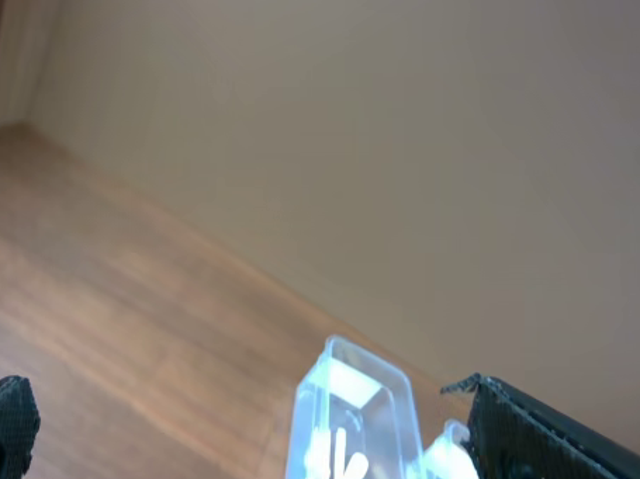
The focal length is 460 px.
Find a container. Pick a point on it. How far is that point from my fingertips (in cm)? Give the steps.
Where the fingertips would meet: at (250, 398), depth ≈ 9.5 cm
Container: at (356, 430), depth ≈ 63.9 cm
Ahead = object depth − fingertip depth = 63.9 − 9.5 = 54.4 cm
Right of the fingertips ≈ 14.3 cm
Down from the fingertips ≈ 23.8 cm
Straight-line distance = √(ahead² + right² + down²) = √(54.4² + 14.3² + 23.8²) = 61.1 cm
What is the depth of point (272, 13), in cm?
63.6
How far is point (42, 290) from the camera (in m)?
0.575
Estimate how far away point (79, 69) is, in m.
0.762
